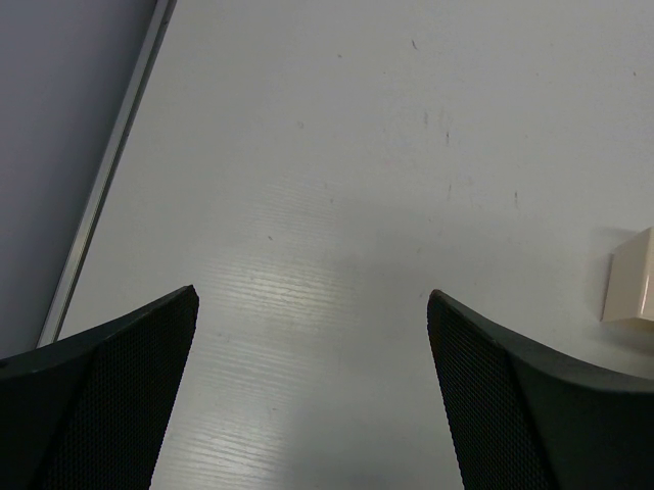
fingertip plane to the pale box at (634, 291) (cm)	10.2
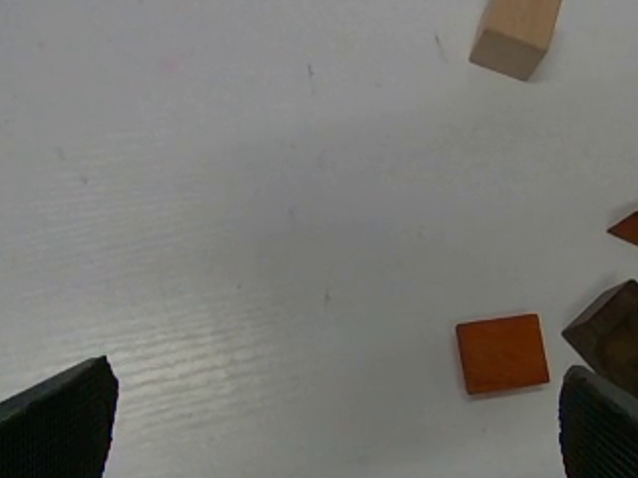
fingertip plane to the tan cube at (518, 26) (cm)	22.7
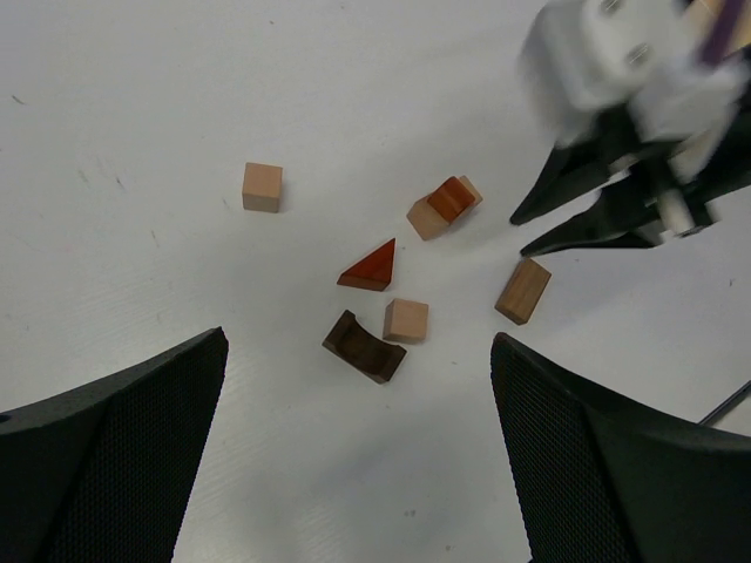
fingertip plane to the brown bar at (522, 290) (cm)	18.7
